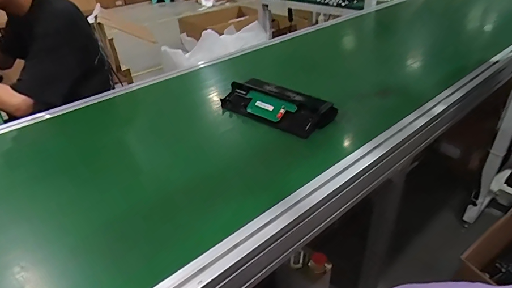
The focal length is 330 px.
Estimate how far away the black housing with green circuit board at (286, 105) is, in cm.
78.3
